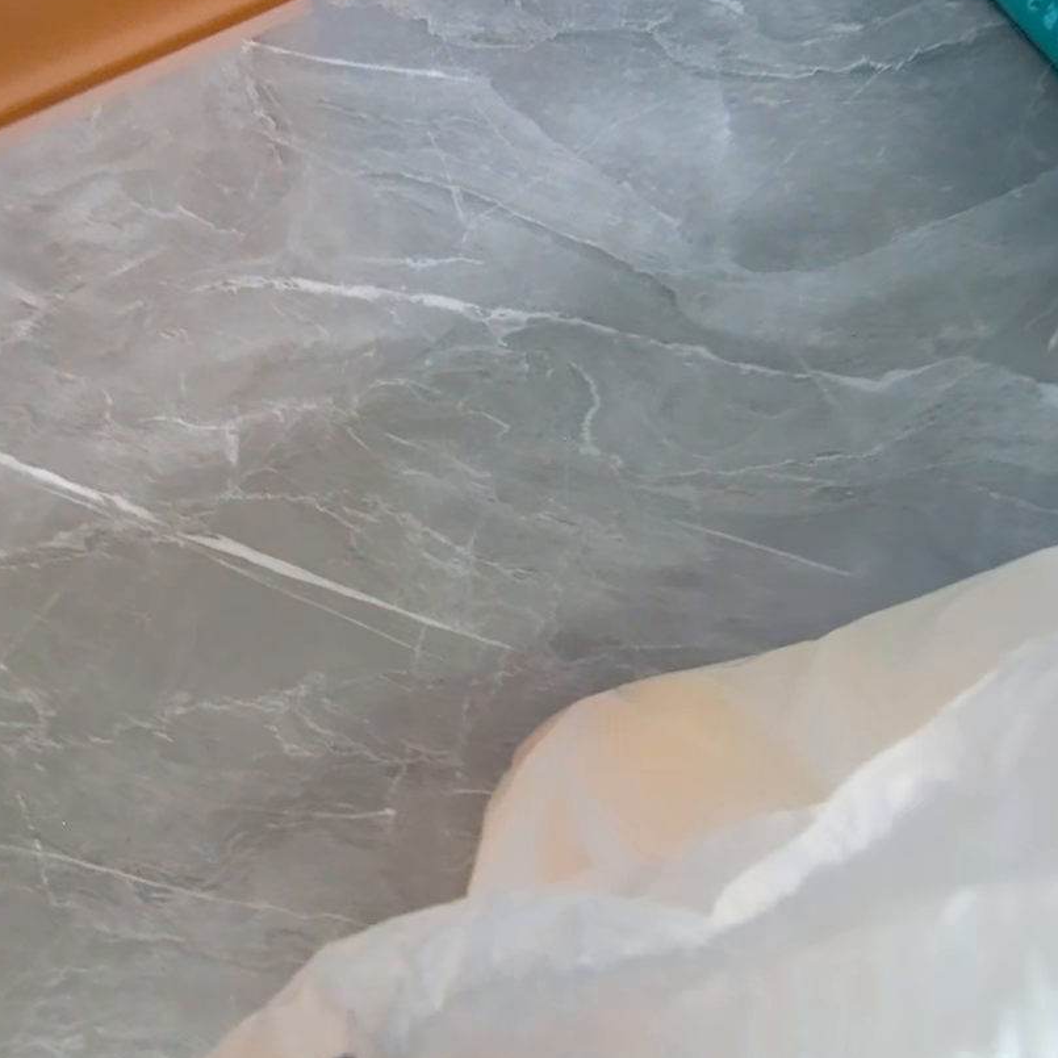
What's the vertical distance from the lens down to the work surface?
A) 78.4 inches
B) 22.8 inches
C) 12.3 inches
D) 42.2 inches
C
